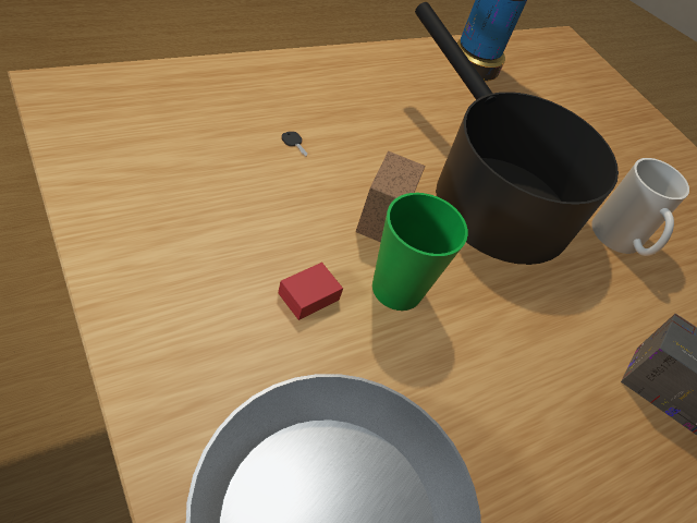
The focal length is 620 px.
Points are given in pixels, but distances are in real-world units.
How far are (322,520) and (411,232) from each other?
30.9cm

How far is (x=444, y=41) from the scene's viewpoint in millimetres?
819

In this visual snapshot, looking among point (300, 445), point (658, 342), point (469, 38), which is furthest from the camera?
point (469, 38)

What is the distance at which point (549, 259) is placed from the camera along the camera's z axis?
78.6 cm

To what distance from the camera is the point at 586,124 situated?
2.612 feet

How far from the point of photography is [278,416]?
56.4 centimetres

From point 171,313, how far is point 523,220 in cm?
40.3

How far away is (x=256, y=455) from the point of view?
0.551 meters

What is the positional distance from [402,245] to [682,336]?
32.3 cm

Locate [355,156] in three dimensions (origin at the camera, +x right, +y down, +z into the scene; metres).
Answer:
(0.010, -0.142, 0.834)

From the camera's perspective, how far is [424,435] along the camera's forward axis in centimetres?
56.7

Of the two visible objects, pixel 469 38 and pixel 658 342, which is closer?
pixel 658 342

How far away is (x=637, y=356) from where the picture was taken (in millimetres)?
696

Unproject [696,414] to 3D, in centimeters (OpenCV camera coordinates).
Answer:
(37.3, 16.4, 65.2)

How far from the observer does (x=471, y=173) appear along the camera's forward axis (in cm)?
72.2

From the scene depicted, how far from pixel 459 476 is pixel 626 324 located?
0.339 m

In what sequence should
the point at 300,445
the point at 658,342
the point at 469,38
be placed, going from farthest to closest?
the point at 469,38 > the point at 658,342 > the point at 300,445

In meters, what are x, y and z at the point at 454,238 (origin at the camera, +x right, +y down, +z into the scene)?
(0.111, -0.025, 0.645)

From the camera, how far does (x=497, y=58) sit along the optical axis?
99.5cm

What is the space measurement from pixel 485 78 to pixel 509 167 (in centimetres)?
20.7

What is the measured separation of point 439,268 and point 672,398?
0.975 ft
